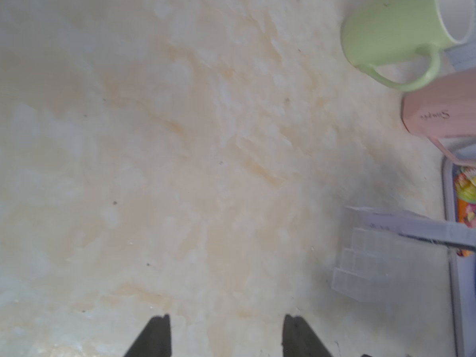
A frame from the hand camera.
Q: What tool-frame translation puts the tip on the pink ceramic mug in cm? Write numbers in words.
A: Right by twenty-nine centimetres / up by two centimetres / forward by twenty-four centimetres
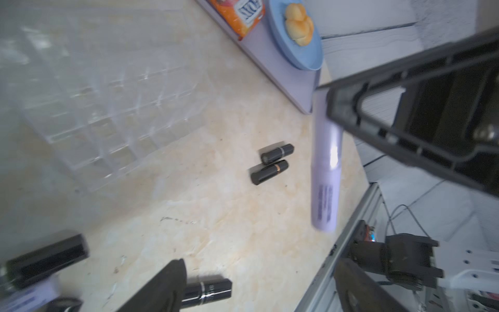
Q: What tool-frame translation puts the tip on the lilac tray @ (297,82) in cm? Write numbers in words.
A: Right by ten centimetres / up by six centimetres / forward by thirty-eight centimetres
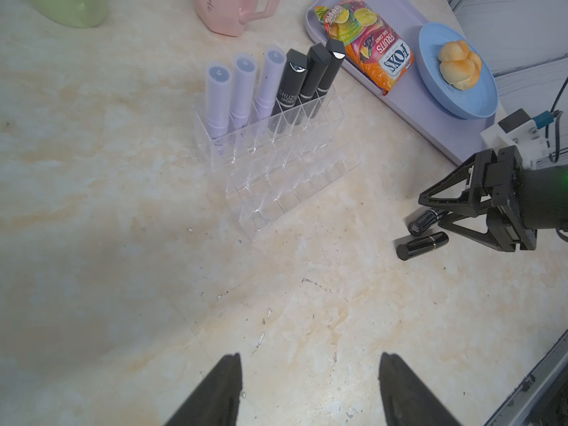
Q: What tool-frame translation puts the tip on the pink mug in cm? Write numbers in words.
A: Left by nine centimetres / up by sixteen centimetres / forward by twenty-seven centimetres
